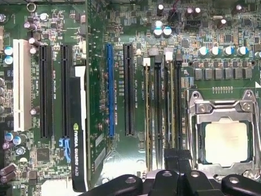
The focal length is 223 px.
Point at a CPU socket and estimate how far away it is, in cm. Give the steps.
Location: (225, 139)
Endpoints: (188, 136), (260, 133)
Apparent size = sqrt((260 - 188)**2 + (136 - 133)**2) = 72 px
True size ~ 7.4 cm
Depth = focal length * true size / apparent size = 223 * 7.4 / 72 = 22.9 cm
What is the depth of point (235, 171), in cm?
22.3
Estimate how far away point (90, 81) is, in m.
0.158
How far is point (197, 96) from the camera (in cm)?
22.9
